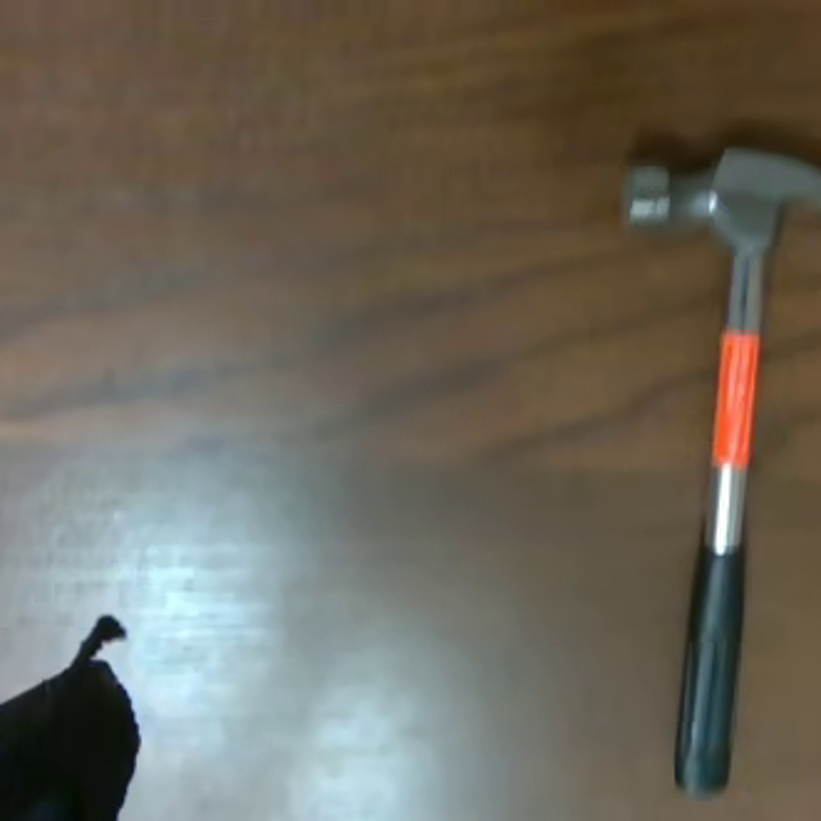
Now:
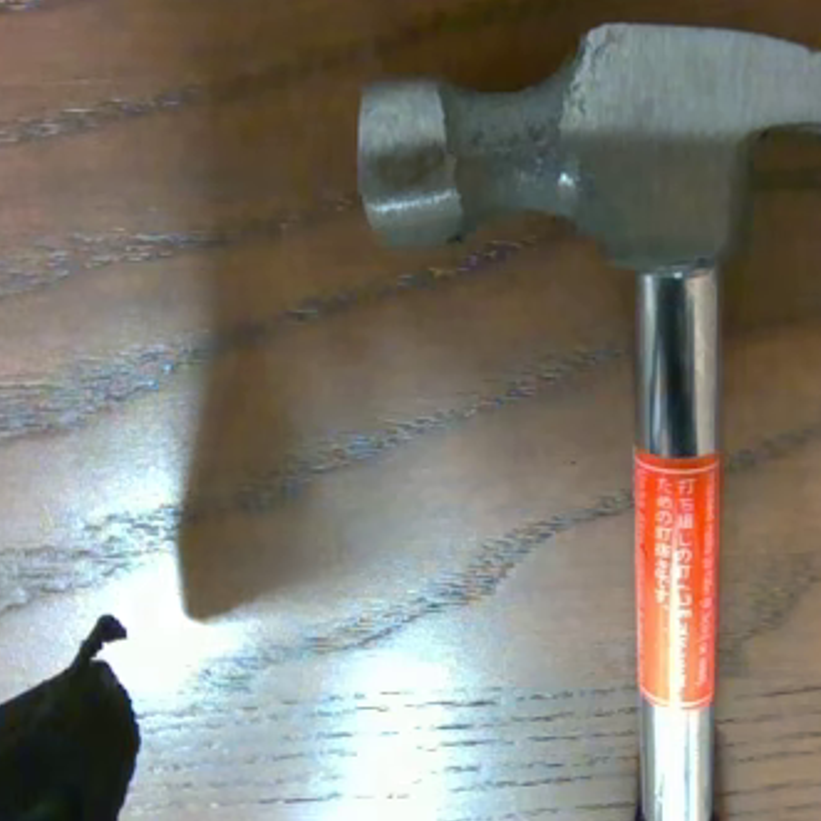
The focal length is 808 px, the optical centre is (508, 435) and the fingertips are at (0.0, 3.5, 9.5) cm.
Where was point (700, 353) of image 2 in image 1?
[756, 289]
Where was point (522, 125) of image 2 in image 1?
[696, 184]
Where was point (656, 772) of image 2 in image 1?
[716, 508]
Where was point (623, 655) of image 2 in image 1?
[700, 454]
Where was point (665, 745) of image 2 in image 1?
[723, 488]
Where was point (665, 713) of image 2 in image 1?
[726, 468]
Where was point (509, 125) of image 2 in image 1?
[691, 184]
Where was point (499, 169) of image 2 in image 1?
[685, 200]
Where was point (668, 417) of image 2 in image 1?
[740, 316]
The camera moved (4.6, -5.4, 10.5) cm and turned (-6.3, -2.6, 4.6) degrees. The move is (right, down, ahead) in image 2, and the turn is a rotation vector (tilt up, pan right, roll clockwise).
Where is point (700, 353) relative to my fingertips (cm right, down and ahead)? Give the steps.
Same point in image 1: (756, 289)
Lens distortion: small
Without the rotation = (756, 289) rotated by (6.3, 2.6, -4.6) degrees = (788, 170)
Disparity in y = 170 − 353 = -183 px
Pixels from centre = 170 − 435 = -265 px
Depth = (focal length × move down − pixels from centre × move ahead) ÷ disparity = (808 × (-5.4) − (-265) × 10.5) ÷ (-183) = (-4363.2 − (-2782.5)) ÷ (-183) = -1580.7 ÷ (-183) = 8.6 cm
Right of the camera = (x − centre x) × depth ÷ focal length = (700 − 508) × 8.6 ÷ 808 = 2.0 cm
Down from the camera = (y − centre y) × depth ÷ focal length = (353 − 435) × 8.6 ÷ 808 = -0.9 cm
From the fingertips = (right, down, depth) − fingertips = (2.0, -0.9, 8.6) − (0.0, 3.5, 9.5) = (2.0, -4.4, -0.9) cm
Would the fingertips close on that exact spot? no
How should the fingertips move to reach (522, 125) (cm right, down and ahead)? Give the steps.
Same point in image 1: (696, 184)
Lens distortion: small
Without the rotation = (696, 184) rotated by (6.3, 2.6, -4.6) degrees = (718, 62)
Disparity in x = 718 − 522 = 196 px
Pixels from centre = 718 − 508 = 210 px
Depth = (focal length × move right − pixels from centre × move ahead) ÷ disparity = (808 × 4.6 − 210 × 10.5) ÷ 196 = (3716.8 − 2205) ÷ 196 = 1511.8 ÷ 196 = 7.7 cm
Right of the camera = (x − centre x) × depth ÷ focal length = (522 − 508) × 7.7 ÷ 808 = 0.1 cm
Down from the camera = (y − centre y) × depth ÷ focal length = (125 − 435) × 7.7 ÷ 808 = -3.0 cm
From the fingertips = (right, down, depth) − fingertips = (0.1, -3.0, 7.7) − (0.0, 3.5, 9.5) = (0.1, -6.5, -1.8) cm
Would the fingertips close on that exact spot? no
